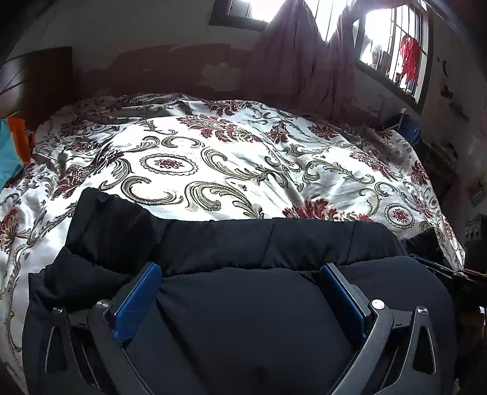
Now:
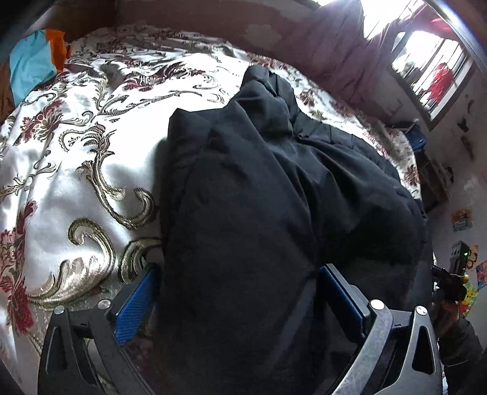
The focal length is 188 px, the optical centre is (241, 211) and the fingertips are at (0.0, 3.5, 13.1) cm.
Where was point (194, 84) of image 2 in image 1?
[102, 181]
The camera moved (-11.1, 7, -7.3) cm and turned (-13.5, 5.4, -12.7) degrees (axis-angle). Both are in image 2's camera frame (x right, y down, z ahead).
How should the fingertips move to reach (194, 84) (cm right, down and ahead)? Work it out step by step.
In image 1: (102, 181)
Lens distortion: too large to triangulate
Depth by eye ≈ 23.2 cm
Right of the camera ≈ -7.1 cm
Down from the camera ≈ -19.4 cm
From the fingertips = (right, down, depth) - fingertips = (-7.1, -19.4, 23.2) - (0.0, 3.5, 13.1) = (-7.1, -22.9, 10.1) cm
Between the fingers? no
